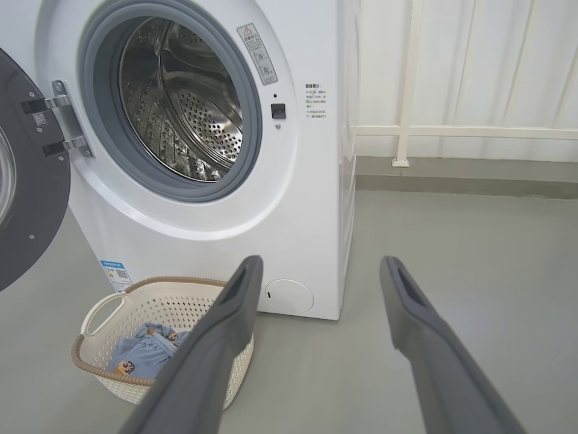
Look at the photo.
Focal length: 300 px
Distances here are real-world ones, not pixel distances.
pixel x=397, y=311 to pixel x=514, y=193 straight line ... 1305 mm
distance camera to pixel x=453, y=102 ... 1116 mm
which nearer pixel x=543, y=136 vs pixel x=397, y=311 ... pixel x=397, y=311
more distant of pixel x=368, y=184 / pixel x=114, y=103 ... pixel x=368, y=184
